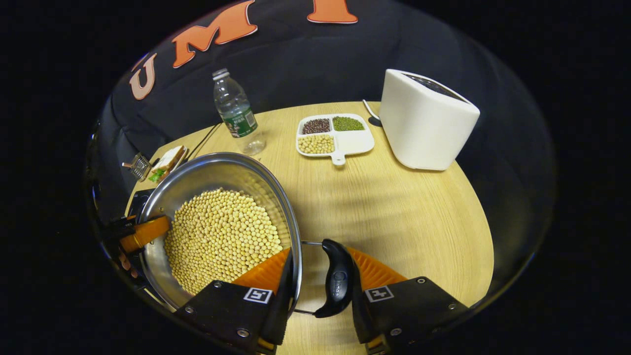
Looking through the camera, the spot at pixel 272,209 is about 18.9 cm away.
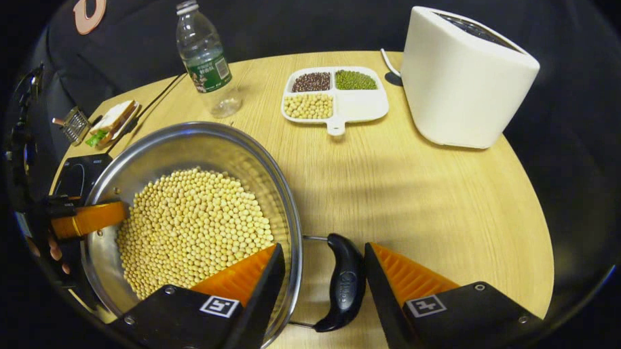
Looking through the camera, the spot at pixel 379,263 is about 11.7 cm away.
